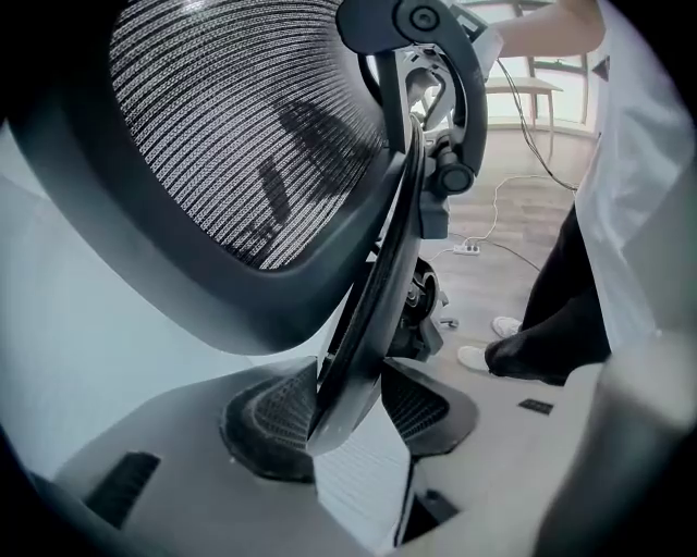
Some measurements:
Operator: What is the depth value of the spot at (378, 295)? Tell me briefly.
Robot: 3.9 inches or so.
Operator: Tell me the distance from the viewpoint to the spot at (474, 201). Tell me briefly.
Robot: Somewhere near 45.6 inches.
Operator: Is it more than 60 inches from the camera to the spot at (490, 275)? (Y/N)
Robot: N.
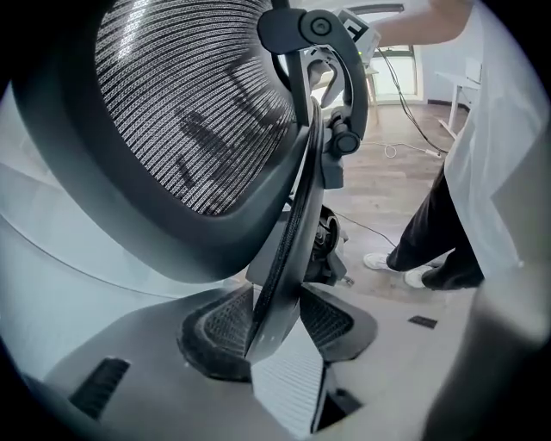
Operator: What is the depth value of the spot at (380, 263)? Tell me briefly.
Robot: 31.4 inches or so.
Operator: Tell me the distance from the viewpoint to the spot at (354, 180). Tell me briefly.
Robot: Somewhere near 48.1 inches.
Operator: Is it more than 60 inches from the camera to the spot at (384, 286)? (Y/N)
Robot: N.
